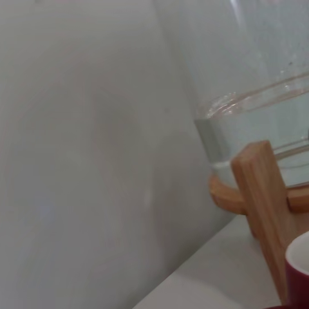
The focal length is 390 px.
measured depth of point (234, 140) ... 11 inches
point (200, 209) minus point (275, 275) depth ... 9 inches
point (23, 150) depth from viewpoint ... 13 inches
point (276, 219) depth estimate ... 10 inches
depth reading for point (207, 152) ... 13 inches
